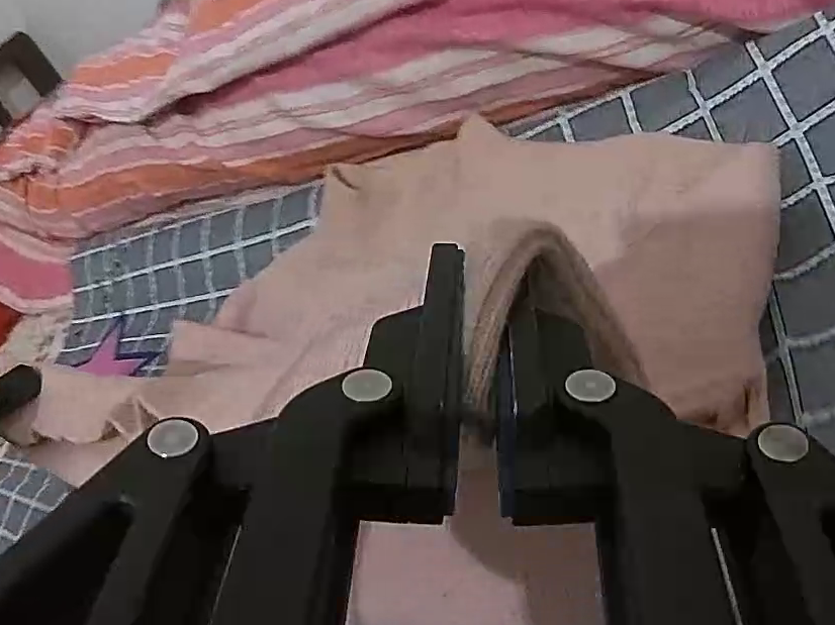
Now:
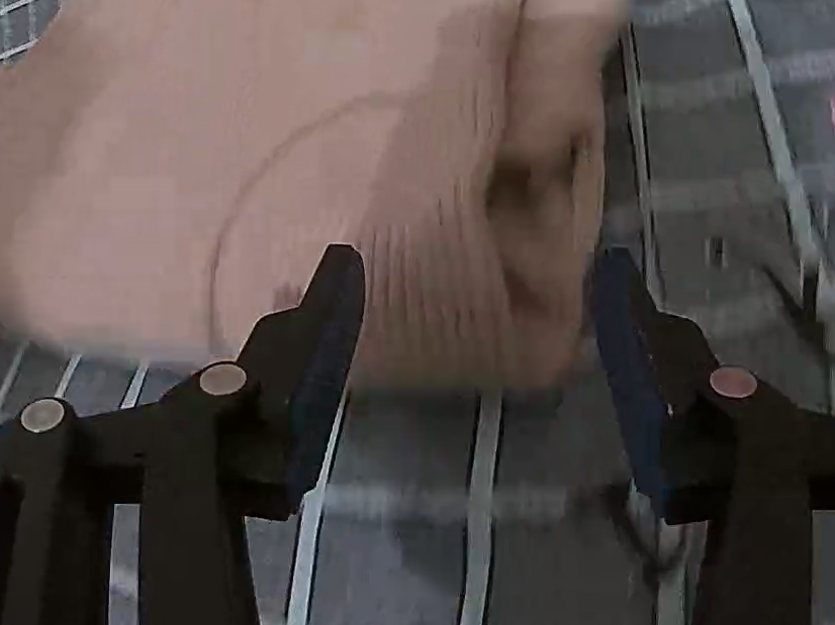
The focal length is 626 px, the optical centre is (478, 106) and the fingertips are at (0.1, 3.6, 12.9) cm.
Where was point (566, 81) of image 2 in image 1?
[731, 340]
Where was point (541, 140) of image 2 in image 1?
[720, 391]
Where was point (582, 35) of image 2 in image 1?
[737, 301]
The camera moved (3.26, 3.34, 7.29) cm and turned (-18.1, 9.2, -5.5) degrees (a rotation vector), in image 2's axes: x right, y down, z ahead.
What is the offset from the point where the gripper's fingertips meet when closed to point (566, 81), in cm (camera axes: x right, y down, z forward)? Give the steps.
Match in image 1: (731, 340)
Lens distortion: too large to triangulate
Depth by eye ~ 17.8 cm
Right of the camera = (x - centre x) * depth / focal length = (566 - 478) * 17.8 / 626 = 2.5 cm
Down from the camera = (y - centre y) * depth / focal length = (81 - 106) * 17.8 / 626 = -0.7 cm
From the fingertips = (right, down, depth) - fingertips = (2.5, -0.7, 17.8) - (0.1, 3.6, 12.9) = (2.4, -4.3, 4.9) cm
Between the fingers? no
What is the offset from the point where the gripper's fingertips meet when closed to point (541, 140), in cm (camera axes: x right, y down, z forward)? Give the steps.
Match in image 1: (720, 391)
Lens distortion: too large to triangulate
Depth by eye ~ 16.5 cm
Right of the camera = (x - centre x) * depth / focal length = (541 - 478) * 16.5 / 626 = 1.7 cm
Down from the camera = (y - centre y) * depth / focal length = (140 - 106) * 16.5 / 626 = 0.9 cm
From the fingertips = (right, down, depth) - fingertips = (1.7, 0.9, 16.5) - (0.1, 3.6, 12.9) = (1.6, -2.7, 3.6) cm
Between the fingers? no
